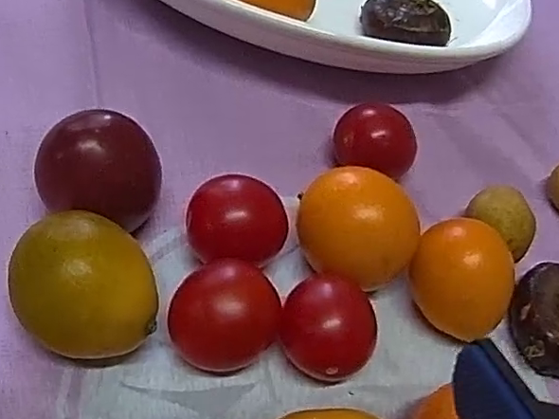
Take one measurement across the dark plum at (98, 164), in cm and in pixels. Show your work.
Actual size ≈ 3.8 cm
Opposite edges: (37, 149), (161, 180)
Apparent size = √((161 - 37)² + (180 - 149)²) = 128 px
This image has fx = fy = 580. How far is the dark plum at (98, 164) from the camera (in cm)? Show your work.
Distance from the camera = focal length × actual size / apparent size = 580 × 3.8 / 128 = 17.2 cm
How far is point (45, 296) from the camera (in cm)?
13.6
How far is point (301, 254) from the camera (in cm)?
19.0
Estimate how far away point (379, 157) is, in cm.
20.1
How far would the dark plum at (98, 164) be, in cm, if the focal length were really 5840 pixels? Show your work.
Distance from the camera = focal length × actual size / apparent size = 5840 × 3.8 / 128 = 173.4 cm
